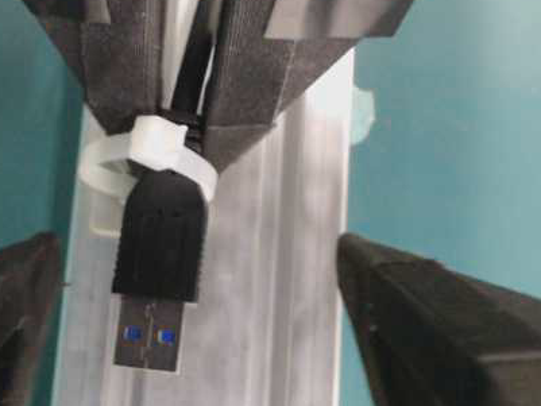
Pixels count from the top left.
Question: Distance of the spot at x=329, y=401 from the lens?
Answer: I'd estimate 174 mm.

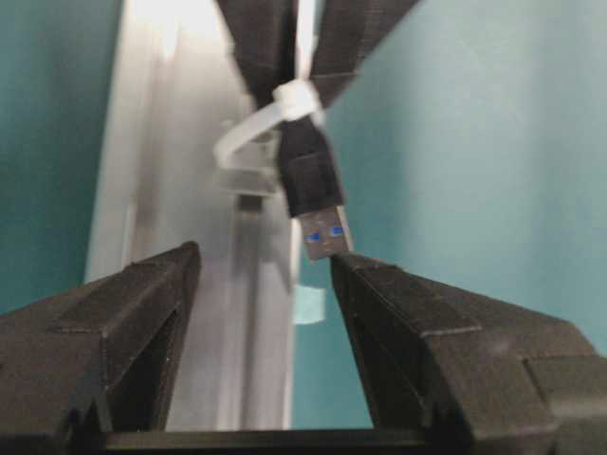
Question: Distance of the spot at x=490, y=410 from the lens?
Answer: I'd estimate 70 mm.

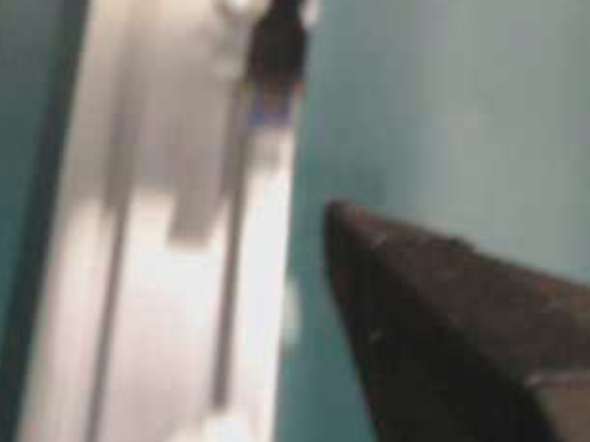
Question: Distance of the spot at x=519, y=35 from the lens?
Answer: I'd estimate 394 mm.

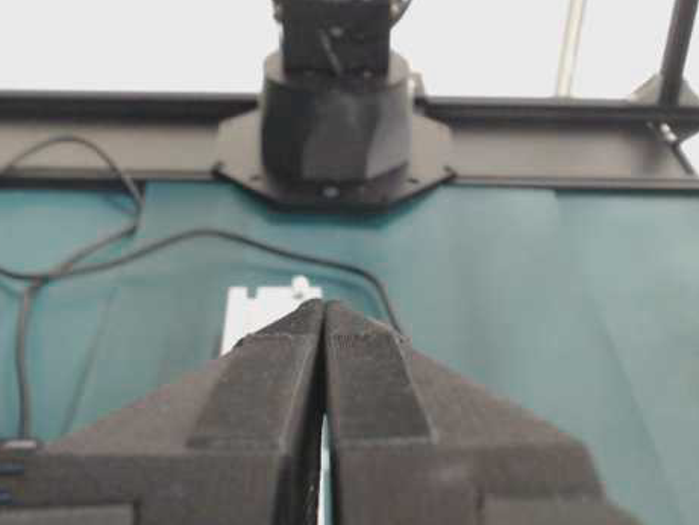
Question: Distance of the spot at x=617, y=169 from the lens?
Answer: I'd estimate 879 mm.

